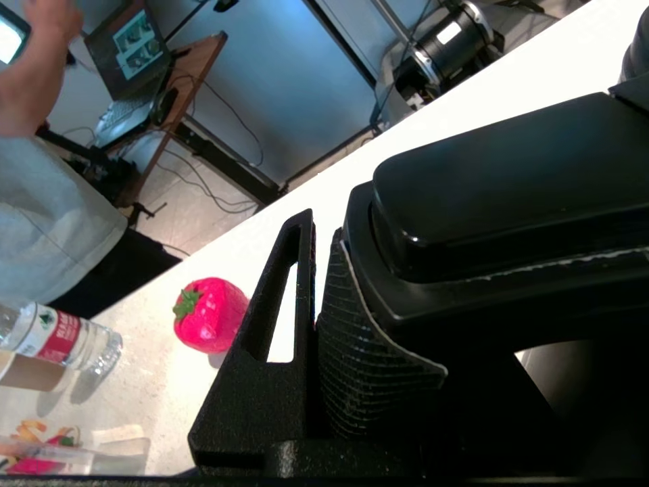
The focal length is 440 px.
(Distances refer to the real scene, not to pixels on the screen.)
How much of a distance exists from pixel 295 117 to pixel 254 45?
1.120 ft

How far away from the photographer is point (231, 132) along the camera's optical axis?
186.6cm

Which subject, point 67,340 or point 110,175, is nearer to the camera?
point 67,340

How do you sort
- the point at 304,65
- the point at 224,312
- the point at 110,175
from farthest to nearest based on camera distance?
1. the point at 304,65
2. the point at 110,175
3. the point at 224,312

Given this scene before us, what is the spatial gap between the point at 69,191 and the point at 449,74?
0.94m

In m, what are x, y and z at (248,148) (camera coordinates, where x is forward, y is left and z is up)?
(1.938, 0.335, 0.418)

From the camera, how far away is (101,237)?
3.116 ft

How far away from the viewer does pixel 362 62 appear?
166.3 centimetres

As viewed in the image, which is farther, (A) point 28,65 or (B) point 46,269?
(B) point 46,269

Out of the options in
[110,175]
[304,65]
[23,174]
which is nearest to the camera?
[23,174]

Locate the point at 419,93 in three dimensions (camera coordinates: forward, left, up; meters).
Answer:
(1.382, -0.300, 0.470)

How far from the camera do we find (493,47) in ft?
3.81

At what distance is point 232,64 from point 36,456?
1468 millimetres

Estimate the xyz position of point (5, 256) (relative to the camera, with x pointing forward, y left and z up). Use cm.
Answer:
(83.8, 62.3, -2.6)

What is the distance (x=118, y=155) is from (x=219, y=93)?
26.02 inches

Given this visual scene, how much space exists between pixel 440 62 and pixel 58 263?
99.6 cm

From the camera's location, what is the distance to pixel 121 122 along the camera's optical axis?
1.25 meters

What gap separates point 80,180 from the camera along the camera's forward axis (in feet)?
3.06

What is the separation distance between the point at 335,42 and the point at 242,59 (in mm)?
346

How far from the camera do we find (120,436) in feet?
1.67

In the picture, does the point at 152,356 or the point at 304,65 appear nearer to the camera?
the point at 152,356

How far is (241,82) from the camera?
168.3 centimetres

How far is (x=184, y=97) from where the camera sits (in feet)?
3.61
